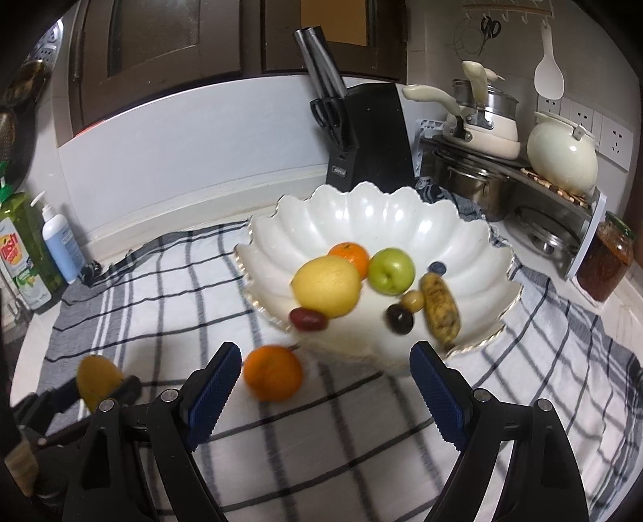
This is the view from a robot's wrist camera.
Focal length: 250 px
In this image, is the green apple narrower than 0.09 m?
Yes.
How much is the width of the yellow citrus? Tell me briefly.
Approximately 0.060 m.
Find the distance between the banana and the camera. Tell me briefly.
Somewhere near 0.206 m.
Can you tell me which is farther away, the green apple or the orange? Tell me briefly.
The green apple, by depth.
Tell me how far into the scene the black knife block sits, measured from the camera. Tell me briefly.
0.343 m.
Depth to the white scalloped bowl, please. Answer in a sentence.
Its depth is about 0.343 m.
